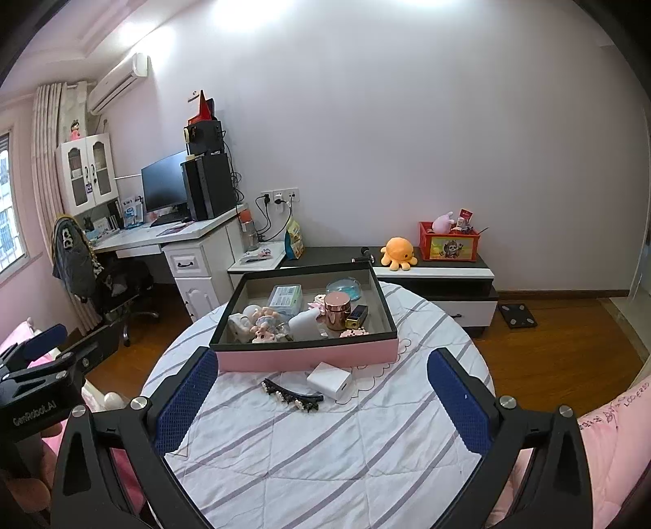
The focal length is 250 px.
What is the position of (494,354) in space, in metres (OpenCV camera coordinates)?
(0.967, 0.419, 1.113)

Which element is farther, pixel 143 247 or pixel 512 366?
pixel 143 247

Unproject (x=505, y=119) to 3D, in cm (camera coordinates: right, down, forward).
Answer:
(111.1, -96.1, 96.4)

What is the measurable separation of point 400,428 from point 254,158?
62.28 inches

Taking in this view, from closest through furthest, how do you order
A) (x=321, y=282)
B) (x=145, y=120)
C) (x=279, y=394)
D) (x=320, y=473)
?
1. (x=320, y=473)
2. (x=279, y=394)
3. (x=321, y=282)
4. (x=145, y=120)

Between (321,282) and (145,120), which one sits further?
(145,120)

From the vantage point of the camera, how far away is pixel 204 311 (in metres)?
1.381

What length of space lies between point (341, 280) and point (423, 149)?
1146 mm

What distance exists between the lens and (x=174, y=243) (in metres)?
1.185

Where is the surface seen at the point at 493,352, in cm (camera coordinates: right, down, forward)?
(97.1, 41.2, 112.7)

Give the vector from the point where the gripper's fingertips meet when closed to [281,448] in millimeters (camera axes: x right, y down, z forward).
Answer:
(-48, 165, 118)

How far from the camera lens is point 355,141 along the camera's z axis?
126.8 centimetres

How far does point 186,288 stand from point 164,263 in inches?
37.54

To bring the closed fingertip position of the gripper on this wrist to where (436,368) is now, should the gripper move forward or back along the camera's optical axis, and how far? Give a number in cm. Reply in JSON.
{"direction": "back", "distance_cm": 3.1}

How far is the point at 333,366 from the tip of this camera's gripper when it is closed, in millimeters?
228

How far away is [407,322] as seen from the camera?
0.425m

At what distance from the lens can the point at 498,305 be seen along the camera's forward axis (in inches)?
56.61

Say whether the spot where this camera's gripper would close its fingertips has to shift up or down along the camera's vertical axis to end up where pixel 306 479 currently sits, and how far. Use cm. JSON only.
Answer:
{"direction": "down", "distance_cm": 18.2}

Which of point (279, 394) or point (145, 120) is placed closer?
point (279, 394)

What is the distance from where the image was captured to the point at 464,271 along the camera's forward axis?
115.4 cm

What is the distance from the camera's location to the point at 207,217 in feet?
4.318

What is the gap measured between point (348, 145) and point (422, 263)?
30.74 inches

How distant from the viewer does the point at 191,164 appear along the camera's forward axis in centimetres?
115.0

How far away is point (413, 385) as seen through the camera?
30.9 cm

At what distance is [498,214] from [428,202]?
0.491m

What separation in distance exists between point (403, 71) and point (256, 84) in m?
0.886

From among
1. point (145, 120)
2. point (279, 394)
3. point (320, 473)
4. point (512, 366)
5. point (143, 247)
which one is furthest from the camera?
point (145, 120)
